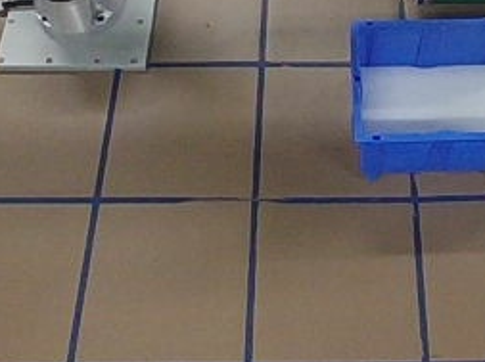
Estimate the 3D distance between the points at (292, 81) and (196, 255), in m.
0.320
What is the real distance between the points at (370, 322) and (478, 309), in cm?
15.0
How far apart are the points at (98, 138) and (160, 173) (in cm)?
12.0
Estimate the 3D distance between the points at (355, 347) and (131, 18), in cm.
65.9
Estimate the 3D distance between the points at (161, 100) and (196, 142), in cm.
9.8
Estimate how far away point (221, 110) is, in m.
1.143
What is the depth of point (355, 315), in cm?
97.9
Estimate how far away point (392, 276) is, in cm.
100.4
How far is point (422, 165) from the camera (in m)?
1.059
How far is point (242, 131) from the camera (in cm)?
111.9
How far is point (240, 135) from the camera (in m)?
1.116
